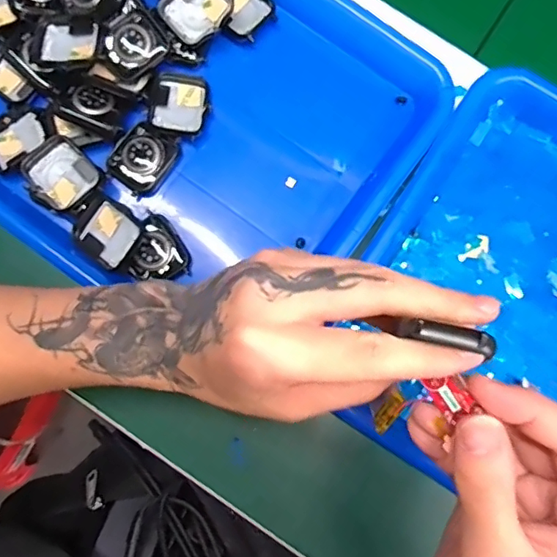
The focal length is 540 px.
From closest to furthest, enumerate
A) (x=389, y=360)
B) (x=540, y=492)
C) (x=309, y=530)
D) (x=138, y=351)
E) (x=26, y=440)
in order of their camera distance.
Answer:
(x=389, y=360) < (x=540, y=492) < (x=138, y=351) < (x=309, y=530) < (x=26, y=440)

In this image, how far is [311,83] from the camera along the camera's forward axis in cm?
37.4

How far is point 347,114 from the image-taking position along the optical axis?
1.212ft

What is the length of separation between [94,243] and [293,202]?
0.434ft

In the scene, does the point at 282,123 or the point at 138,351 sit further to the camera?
the point at 282,123

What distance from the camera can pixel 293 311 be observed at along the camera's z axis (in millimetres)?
203

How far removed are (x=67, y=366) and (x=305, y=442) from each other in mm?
180

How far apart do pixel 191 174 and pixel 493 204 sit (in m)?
0.202

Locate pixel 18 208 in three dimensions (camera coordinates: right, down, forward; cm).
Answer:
(-17.1, -4.6, 35.3)

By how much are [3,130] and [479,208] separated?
1.050 ft

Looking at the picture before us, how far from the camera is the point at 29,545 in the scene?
1.142 feet

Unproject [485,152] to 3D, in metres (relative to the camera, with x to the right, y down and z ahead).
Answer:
(0.139, -0.084, 0.361)

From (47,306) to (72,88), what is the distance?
15.1 cm

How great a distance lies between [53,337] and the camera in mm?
268

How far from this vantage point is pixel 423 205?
1.133 ft

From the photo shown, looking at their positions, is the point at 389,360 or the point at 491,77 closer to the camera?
the point at 389,360

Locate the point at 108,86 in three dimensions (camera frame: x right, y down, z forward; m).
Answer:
(-0.110, -0.125, 0.349)

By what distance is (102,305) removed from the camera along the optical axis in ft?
0.891

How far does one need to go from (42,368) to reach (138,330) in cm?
5.6

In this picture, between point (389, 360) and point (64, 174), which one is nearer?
point (389, 360)

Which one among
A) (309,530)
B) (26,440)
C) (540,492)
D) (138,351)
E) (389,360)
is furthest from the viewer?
(26,440)

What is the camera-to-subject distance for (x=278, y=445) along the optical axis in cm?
36.7

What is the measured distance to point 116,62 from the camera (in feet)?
1.152
